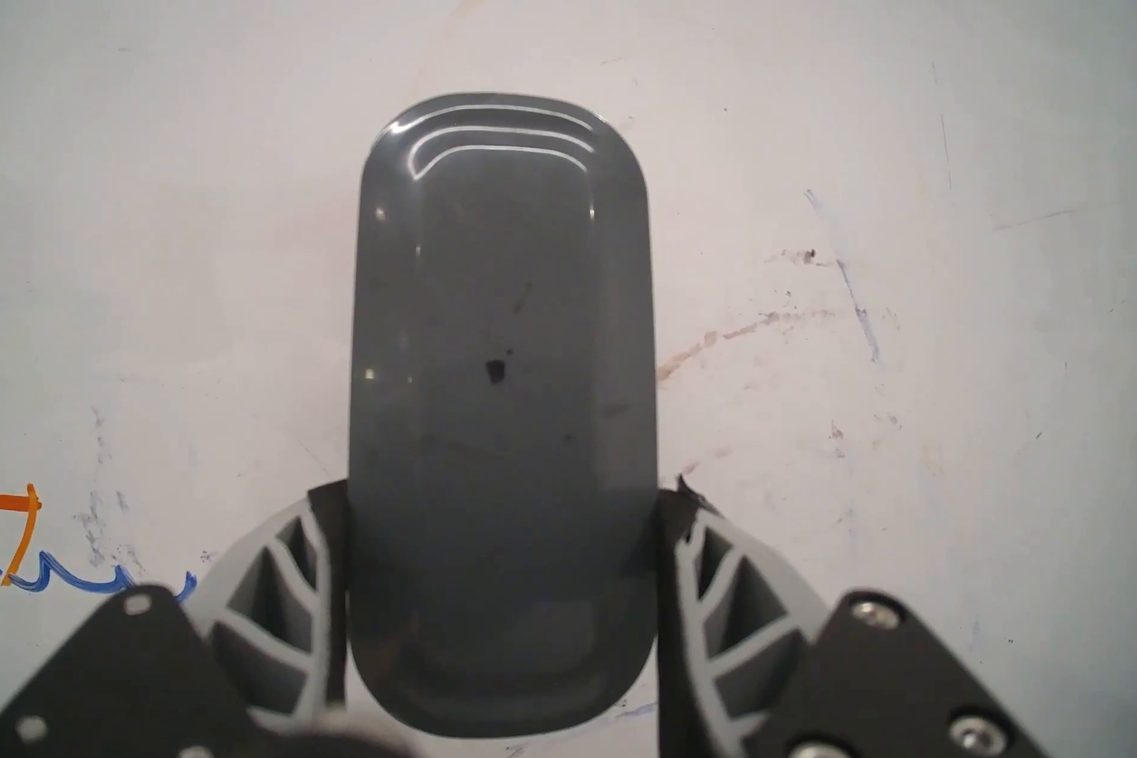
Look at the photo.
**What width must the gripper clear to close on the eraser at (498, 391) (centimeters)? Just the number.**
5.8

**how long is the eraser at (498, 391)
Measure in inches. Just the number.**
5.0

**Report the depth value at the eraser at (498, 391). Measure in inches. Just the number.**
4.3

